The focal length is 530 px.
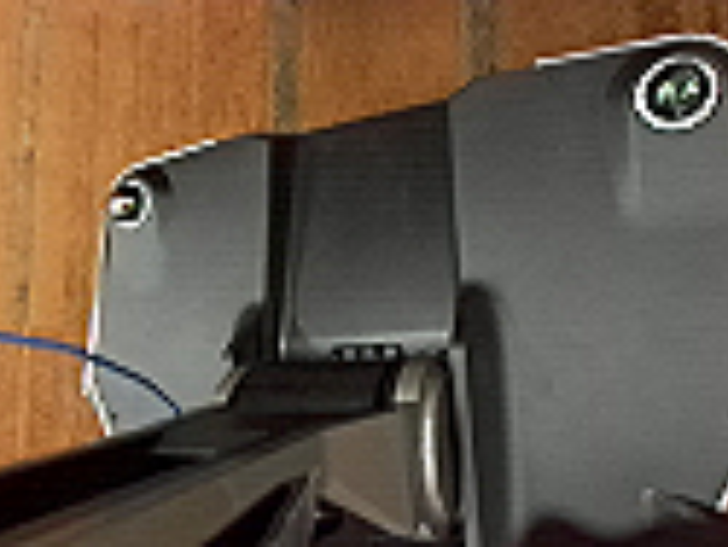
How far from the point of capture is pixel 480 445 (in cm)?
36.5

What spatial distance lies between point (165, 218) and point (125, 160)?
49.0cm

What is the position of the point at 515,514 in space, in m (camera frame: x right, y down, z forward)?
(0.106, 0.169, 0.362)

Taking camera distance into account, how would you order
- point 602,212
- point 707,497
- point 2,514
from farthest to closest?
point 602,212 → point 707,497 → point 2,514

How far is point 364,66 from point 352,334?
0.47m

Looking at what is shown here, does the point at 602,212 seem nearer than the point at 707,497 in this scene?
No

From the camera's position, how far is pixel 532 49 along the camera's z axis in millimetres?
690

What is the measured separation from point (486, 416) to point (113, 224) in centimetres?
45.5

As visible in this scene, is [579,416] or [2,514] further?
[579,416]

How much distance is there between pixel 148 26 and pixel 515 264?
2.898ft

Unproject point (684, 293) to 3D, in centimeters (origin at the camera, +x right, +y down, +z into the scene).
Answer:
(22.4, 1.4, 35.3)

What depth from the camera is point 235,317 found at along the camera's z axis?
0.51 metres

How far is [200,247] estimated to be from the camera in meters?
0.55

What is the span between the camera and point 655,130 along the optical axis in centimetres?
37.5

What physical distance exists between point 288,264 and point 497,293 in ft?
0.72

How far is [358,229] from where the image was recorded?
0.51 meters

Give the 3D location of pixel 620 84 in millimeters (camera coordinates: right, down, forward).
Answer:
(197, -146, 392)

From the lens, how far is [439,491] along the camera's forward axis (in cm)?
32.7

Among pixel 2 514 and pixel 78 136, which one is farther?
pixel 78 136

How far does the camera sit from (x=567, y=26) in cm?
67.2

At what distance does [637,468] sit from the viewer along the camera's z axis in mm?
347

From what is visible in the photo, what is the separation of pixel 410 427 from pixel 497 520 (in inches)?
4.16

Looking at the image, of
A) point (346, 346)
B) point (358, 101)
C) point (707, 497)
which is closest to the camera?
point (707, 497)
